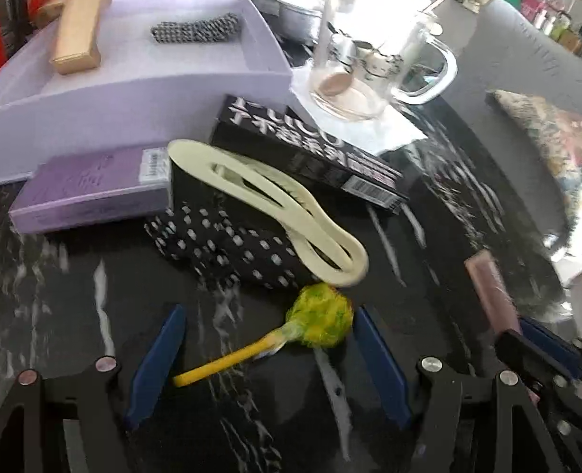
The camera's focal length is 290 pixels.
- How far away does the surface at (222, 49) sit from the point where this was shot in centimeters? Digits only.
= 25.2
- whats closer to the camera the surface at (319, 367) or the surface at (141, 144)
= surface at (319, 367)
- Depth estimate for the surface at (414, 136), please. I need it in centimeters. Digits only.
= 23.3
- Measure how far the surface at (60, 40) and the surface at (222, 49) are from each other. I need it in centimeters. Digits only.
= 17.3
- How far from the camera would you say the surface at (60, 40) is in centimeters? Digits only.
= 16.3
